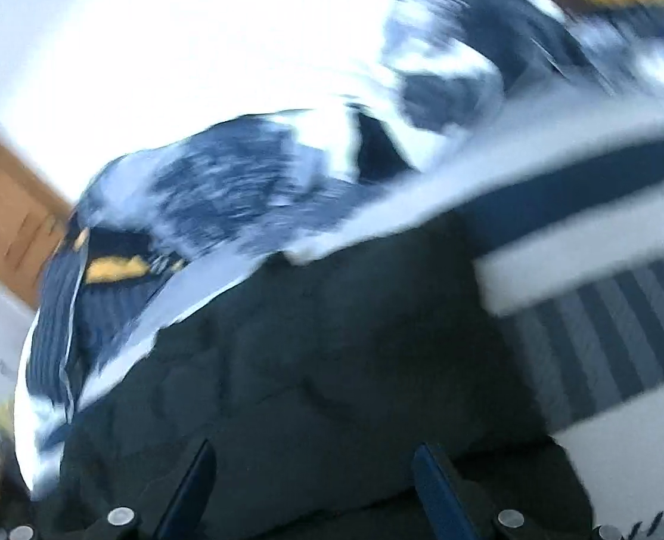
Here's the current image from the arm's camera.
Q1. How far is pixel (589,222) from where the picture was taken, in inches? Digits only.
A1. 10.1

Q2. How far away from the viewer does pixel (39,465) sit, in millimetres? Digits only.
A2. 634

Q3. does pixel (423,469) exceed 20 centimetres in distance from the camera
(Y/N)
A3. N

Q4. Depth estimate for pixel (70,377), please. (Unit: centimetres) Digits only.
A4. 66.5

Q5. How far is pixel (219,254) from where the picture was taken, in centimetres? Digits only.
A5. 66.4

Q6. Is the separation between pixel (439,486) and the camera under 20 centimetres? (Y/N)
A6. Y

